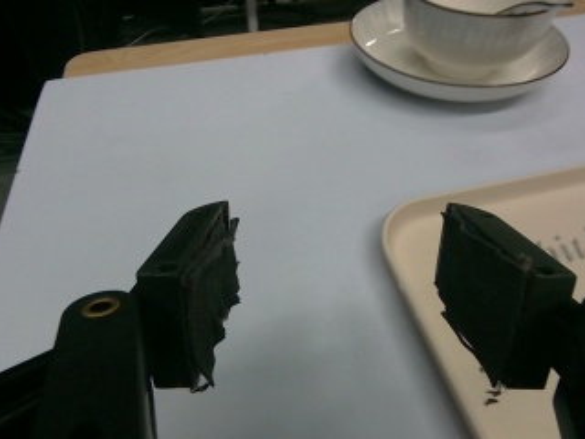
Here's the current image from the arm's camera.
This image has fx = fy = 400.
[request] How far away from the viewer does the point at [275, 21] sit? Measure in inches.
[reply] 75.7in
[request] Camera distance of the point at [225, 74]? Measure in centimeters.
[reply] 36.1cm
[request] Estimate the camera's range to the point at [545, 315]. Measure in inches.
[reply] 2.9in
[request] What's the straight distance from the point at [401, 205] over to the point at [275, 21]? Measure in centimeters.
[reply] 195.4cm
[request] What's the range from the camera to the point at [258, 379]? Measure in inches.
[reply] 7.0in
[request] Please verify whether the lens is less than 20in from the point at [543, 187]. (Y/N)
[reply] Y
